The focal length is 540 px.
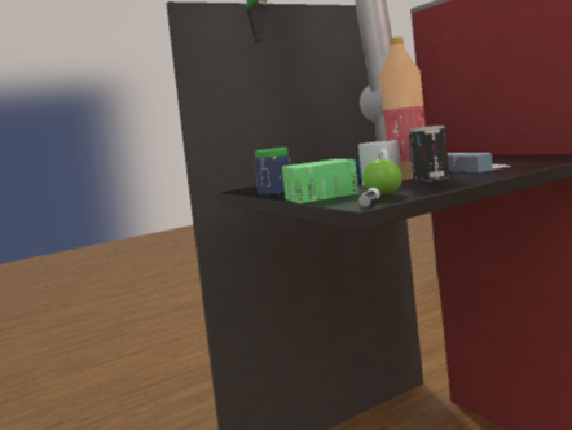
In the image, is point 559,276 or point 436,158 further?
point 559,276

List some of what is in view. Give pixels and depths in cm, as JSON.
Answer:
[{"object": "jar", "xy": [271, 170], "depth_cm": 113.3}, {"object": "box", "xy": [320, 180], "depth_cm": 100.6}, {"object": "bottle", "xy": [401, 100], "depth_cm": 113.4}, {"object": "can", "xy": [429, 154], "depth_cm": 106.5}]

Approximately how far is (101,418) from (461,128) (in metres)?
1.560

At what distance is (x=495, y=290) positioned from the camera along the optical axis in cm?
156.2

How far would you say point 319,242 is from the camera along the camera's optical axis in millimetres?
1671

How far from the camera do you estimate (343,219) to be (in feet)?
2.889

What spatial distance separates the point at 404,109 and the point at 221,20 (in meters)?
0.615

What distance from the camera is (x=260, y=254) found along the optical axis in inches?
61.87

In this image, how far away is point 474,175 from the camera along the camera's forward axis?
1.102m

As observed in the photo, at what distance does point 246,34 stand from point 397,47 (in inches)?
20.31

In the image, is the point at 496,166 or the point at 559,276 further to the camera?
the point at 559,276

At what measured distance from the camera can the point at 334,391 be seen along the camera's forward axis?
1750 mm

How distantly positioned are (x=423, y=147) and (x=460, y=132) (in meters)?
0.543

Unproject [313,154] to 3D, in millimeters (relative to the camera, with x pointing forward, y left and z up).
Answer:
(1633, -87, 186)

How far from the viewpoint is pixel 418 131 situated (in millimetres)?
1064

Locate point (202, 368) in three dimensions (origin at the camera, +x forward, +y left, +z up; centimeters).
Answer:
(227.9, 33.7, -61.4)

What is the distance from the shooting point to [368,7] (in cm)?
132.7
